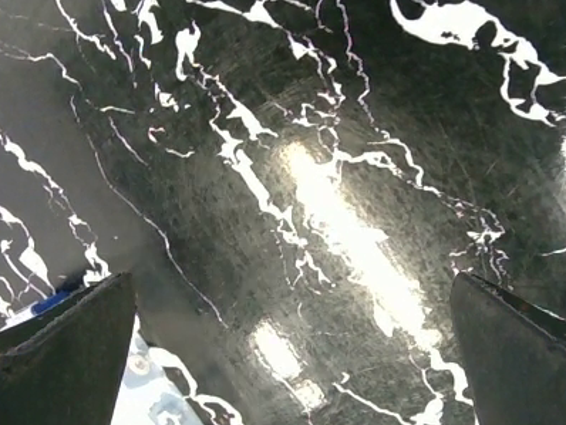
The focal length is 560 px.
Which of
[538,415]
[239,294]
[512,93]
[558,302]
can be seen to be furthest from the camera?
[239,294]

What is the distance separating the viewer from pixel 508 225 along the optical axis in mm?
211

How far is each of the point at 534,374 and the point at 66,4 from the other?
229 millimetres

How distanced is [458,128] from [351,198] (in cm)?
5.1

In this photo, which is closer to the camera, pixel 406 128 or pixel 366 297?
pixel 406 128

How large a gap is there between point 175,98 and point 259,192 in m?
0.053

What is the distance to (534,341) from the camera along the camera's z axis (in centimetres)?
9.6

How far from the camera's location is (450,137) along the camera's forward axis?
205 millimetres

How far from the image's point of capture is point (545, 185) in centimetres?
20.1

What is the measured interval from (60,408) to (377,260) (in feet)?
0.513

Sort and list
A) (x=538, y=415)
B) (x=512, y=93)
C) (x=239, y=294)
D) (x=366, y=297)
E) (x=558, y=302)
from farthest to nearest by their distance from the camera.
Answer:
(x=239, y=294) > (x=366, y=297) > (x=558, y=302) > (x=512, y=93) > (x=538, y=415)

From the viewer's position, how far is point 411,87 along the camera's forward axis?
0.667 feet

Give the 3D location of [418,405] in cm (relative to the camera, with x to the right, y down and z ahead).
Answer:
(6.4, 9.1, 25.8)

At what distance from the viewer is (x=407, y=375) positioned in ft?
0.833

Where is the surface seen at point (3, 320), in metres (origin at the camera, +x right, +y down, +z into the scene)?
(-0.168, 0.065, 0.336)

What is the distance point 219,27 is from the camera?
219mm

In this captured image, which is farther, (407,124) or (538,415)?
(407,124)

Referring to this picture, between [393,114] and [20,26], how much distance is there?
170 millimetres

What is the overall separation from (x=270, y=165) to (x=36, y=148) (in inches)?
4.83

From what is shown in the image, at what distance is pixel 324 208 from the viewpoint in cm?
23.4

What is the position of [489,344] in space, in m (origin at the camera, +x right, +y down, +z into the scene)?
(0.045, 0.029, 0.119)

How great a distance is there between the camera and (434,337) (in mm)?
241

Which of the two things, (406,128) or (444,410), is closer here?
(406,128)
